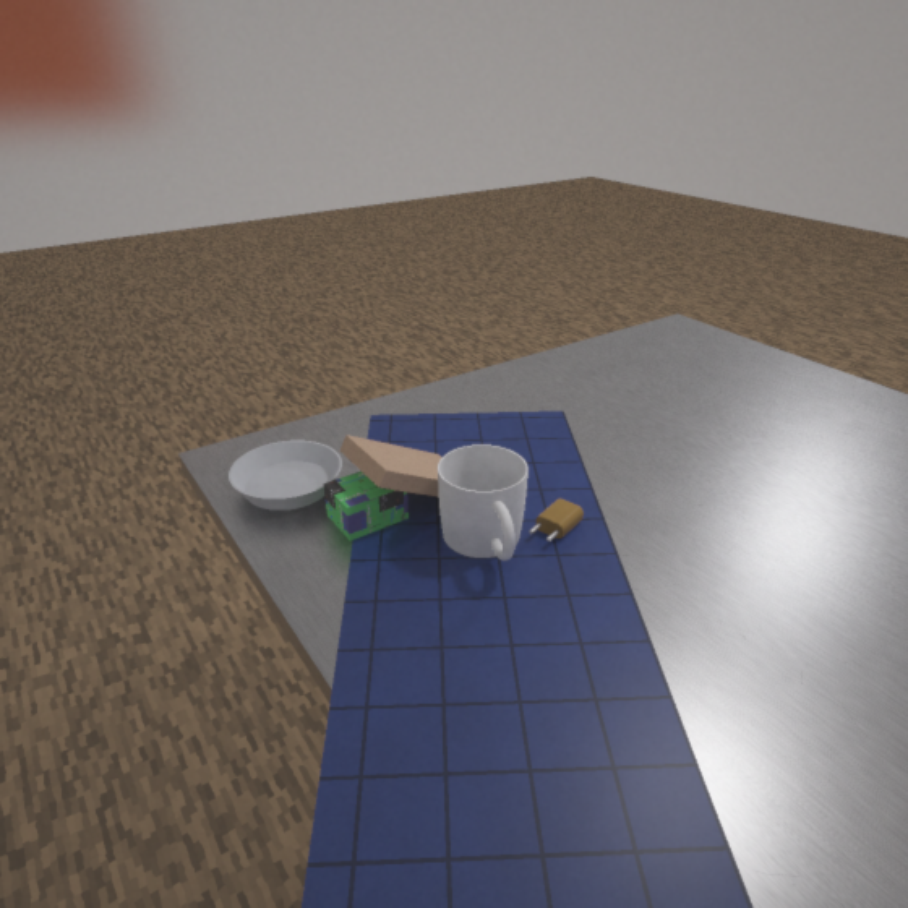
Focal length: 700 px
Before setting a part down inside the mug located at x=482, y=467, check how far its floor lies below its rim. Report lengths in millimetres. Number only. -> 72
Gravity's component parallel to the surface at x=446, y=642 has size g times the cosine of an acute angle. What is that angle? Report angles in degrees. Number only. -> 90
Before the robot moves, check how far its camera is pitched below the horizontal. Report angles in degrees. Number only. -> 31
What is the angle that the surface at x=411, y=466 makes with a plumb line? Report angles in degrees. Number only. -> 62
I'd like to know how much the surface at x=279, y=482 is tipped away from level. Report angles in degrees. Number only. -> 0
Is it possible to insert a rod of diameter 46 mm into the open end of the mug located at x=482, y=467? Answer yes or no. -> Yes.
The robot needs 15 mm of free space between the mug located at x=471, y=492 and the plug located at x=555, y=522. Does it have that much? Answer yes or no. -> No.
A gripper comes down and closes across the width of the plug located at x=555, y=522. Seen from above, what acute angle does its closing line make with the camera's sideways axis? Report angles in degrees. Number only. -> 39
